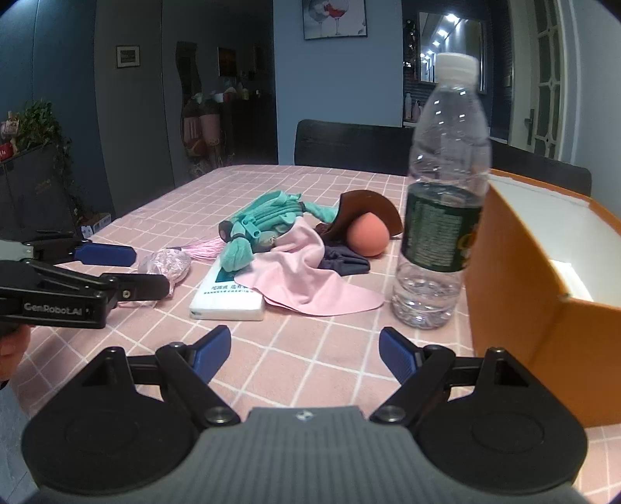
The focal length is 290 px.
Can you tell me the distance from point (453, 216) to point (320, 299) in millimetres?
150

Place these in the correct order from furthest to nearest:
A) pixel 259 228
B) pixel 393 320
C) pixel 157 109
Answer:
1. pixel 157 109
2. pixel 259 228
3. pixel 393 320

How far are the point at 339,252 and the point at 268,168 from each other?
1.734 feet

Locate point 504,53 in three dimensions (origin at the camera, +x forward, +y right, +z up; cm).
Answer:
(136.9, 148.1, 157.0)

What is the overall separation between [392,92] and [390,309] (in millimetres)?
1893

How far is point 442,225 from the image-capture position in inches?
7.48

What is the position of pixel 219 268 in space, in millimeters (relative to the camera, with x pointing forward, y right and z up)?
(305, -94, -7)

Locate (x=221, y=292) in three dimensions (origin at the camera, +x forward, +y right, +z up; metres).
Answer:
(0.270, -0.083, -0.029)

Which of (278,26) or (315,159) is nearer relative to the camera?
(315,159)

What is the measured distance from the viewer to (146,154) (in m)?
2.242

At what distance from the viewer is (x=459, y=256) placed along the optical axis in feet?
0.653

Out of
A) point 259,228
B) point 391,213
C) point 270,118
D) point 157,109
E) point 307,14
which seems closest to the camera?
point 259,228

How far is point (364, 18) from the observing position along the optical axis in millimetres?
1413

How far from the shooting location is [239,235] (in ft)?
0.946

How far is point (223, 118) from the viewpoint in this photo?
2802mm

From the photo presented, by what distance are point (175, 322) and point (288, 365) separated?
4.74 inches

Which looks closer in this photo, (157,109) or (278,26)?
(278,26)

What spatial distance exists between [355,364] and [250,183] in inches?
21.05

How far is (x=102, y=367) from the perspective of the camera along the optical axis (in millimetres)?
66

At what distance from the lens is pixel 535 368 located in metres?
0.111

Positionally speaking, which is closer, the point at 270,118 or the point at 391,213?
the point at 391,213

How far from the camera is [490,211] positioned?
0.768 ft

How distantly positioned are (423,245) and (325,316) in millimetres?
110
